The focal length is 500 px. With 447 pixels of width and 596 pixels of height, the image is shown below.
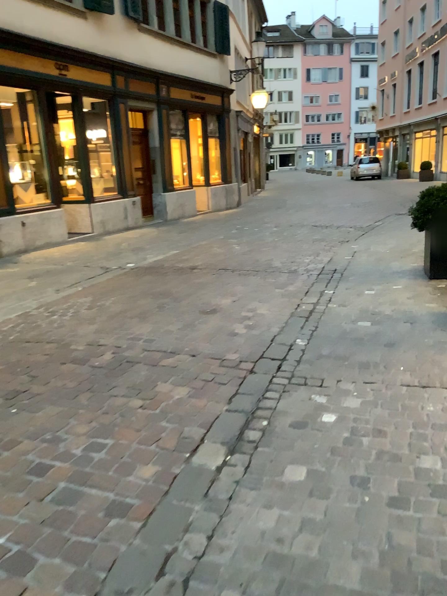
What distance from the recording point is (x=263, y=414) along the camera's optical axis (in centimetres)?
263

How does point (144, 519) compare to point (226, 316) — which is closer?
point (144, 519)

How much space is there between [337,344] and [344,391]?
2.52ft

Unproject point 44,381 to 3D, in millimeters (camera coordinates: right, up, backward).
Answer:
(-1099, -557, -3057)

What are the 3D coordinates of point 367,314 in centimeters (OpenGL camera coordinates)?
(123, -19, -421)

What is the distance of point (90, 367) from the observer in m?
3.24

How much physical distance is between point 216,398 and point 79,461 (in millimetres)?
867

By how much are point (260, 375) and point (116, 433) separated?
3.38ft

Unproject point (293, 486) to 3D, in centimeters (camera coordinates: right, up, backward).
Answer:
(29, -80, -203)

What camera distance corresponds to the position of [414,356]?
10.7 feet

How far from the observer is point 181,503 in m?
1.97

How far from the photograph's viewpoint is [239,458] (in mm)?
2242

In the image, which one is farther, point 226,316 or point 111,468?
point 226,316

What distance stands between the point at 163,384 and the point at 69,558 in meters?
1.36

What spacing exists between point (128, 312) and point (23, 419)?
6.16 ft

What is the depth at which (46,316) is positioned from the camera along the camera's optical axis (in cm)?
443

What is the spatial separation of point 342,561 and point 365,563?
7 centimetres

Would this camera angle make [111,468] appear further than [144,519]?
Yes

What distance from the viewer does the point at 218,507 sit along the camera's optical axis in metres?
1.93

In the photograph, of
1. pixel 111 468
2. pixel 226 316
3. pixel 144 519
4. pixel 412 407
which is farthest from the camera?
pixel 226 316

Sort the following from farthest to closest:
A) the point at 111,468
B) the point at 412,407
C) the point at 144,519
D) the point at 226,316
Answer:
the point at 226,316 → the point at 412,407 → the point at 111,468 → the point at 144,519

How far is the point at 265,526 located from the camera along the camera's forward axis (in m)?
1.83

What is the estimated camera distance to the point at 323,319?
13.6ft
